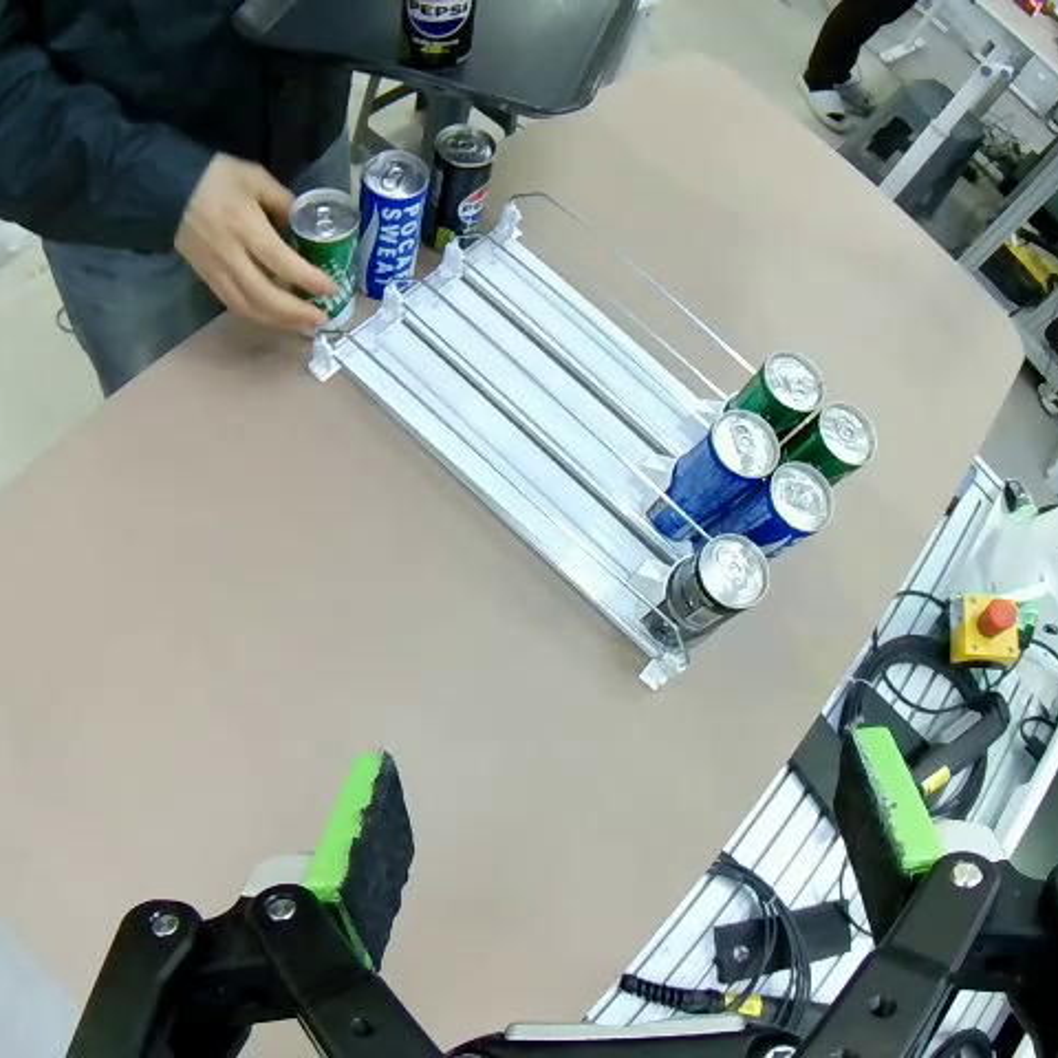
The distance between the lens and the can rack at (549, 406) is 662 mm.
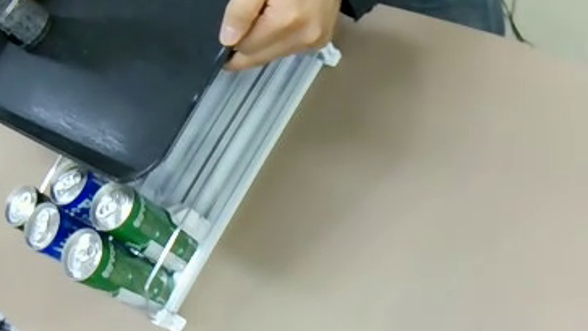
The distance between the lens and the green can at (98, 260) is 526 mm.
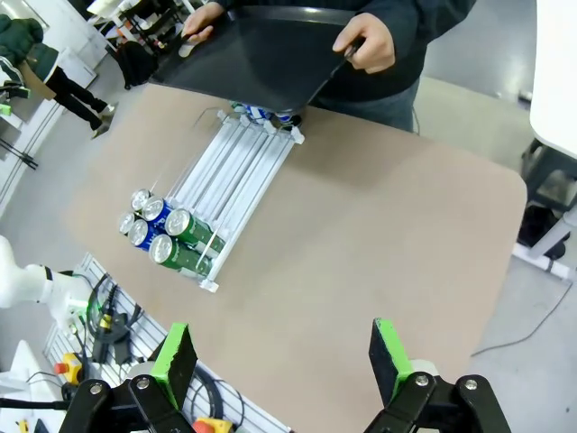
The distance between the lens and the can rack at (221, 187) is 717 mm.
